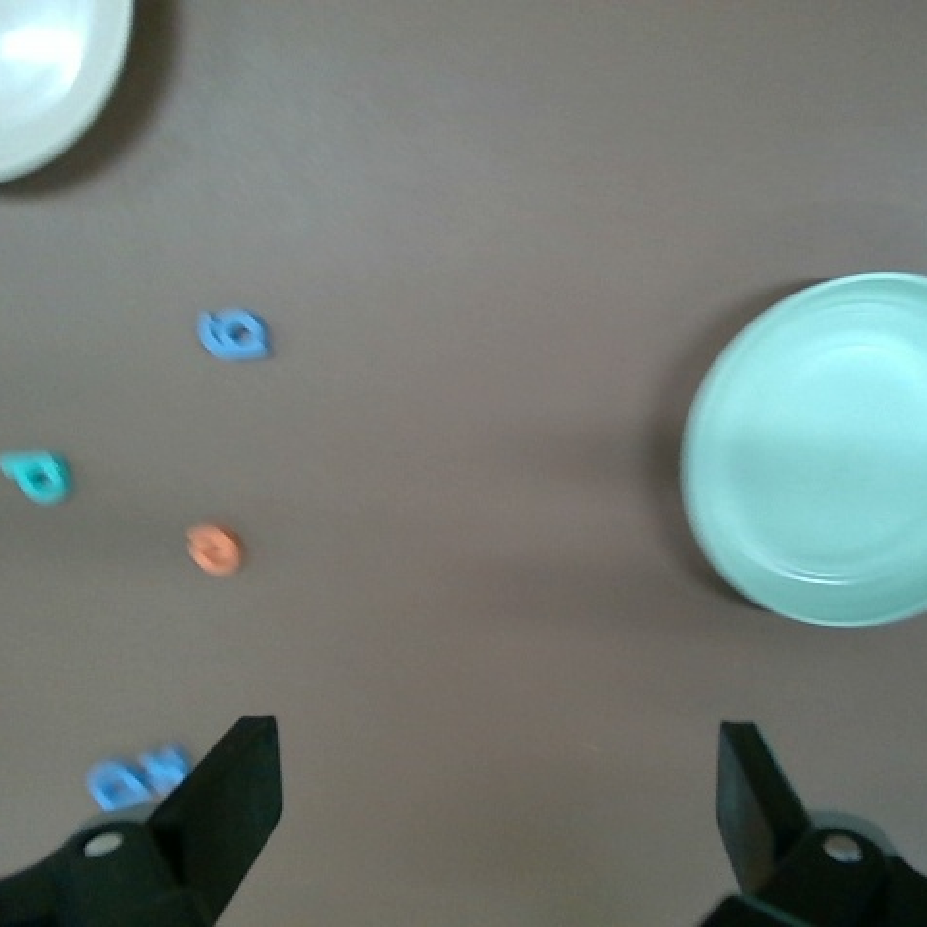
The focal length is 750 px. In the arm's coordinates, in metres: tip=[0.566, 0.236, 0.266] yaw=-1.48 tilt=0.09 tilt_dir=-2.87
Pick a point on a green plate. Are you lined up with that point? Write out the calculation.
Green plate: at (868, 449)
Where the gripper would land: (523, 473)
Offset right in the image ≈ 0.196 m
Offset up in the image ≈ 0.012 m
Image right, in the arm's axes = (cos(yaw), sin(yaw)) = (cos(-1.48), sin(-1.48)) = (0.091, -0.996)
Image up, in the arm's axes = (-sin(yaw), cos(yaw)) = (0.996, 0.091)
Move = offset right × image right + offset up × image up = 0.196 × (0.091, -0.996) + 0.012 × (0.996, 0.091) = (0.030, -0.194) m
Target = tip + move = (0.566, 0.236) + (0.030, -0.194) = (0.596, 0.042) m
Distance to move = √(0.030² + (-0.194)²) = 0.196 m
Lined up (within 0.02 m)? 0.196 ≥ 0.02, so no
